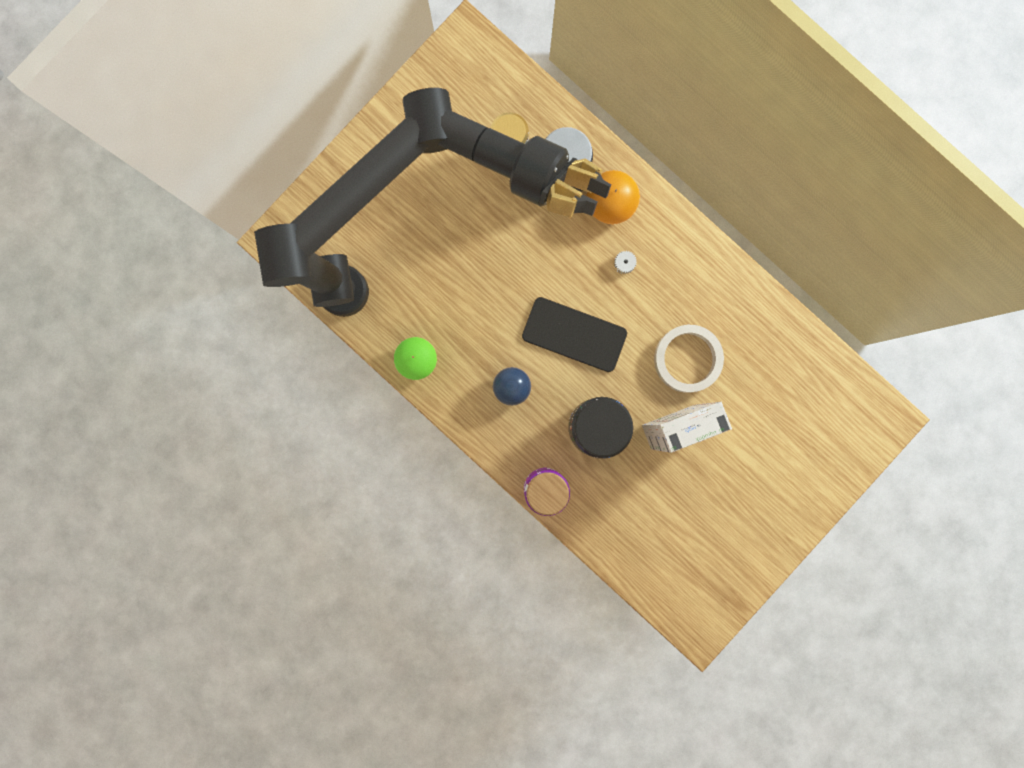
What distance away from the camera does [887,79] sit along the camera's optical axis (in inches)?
89.41

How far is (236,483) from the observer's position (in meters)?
2.231

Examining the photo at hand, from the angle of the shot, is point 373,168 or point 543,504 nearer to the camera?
point 373,168

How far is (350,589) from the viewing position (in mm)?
2221

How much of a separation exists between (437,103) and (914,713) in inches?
69.96

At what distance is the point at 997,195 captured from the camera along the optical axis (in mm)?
1363

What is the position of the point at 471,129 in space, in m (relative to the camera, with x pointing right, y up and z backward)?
(-0.048, 0.299, -1.171)

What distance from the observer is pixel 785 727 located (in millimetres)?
2210

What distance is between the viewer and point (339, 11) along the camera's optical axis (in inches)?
57.75

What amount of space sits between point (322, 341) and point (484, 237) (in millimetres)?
849

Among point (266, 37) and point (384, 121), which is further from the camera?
point (384, 121)

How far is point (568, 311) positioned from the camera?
148.5 cm

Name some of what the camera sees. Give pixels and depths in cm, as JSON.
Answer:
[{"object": "box", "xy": [686, 427], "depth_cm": 129.9}]

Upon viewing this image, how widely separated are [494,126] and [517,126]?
0.032 meters

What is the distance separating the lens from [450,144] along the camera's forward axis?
1.182 meters

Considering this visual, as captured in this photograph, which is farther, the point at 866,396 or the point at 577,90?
the point at 577,90

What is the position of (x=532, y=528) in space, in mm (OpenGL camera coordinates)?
(46, -323, -2227)

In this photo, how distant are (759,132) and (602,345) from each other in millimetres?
552
